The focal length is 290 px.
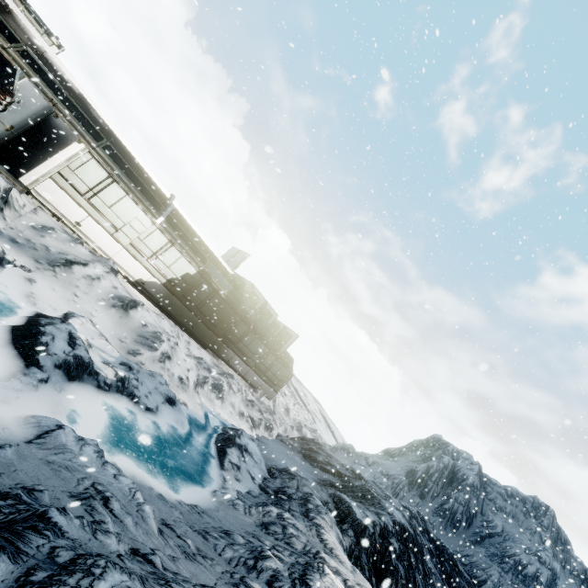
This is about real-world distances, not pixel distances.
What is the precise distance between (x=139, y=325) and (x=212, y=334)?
6.96 meters

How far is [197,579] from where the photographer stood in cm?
325

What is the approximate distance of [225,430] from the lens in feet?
37.0

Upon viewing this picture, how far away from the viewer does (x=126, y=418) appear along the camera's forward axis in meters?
6.75

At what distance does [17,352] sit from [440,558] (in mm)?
23439

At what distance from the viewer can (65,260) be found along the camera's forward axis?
913cm

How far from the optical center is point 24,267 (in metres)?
7.88

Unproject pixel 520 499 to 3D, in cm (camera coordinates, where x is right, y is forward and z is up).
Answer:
(2117, 2748, -1920)

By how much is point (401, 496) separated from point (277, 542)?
26064 mm

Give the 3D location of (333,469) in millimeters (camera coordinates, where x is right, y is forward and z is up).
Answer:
(2167, 16312, -9762)

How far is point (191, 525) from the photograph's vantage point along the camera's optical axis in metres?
4.77

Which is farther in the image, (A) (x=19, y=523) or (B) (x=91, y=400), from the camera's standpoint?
(B) (x=91, y=400)

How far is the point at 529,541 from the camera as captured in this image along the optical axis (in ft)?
80.0

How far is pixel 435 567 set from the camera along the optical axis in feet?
52.5

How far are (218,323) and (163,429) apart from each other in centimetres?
1004

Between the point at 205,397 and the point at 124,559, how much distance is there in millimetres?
10807

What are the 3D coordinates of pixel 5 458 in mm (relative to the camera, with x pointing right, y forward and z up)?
(-3306, 3375, -1893)

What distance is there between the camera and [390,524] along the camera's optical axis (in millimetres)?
10734

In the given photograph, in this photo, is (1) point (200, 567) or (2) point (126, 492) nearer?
(1) point (200, 567)

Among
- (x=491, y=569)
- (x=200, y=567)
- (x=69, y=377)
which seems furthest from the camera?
(x=491, y=569)

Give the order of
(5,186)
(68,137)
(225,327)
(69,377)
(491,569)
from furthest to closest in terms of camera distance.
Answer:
(491,569) > (225,327) > (68,137) > (5,186) > (69,377)

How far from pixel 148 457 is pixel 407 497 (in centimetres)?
2801

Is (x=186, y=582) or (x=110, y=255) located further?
(x=110, y=255)
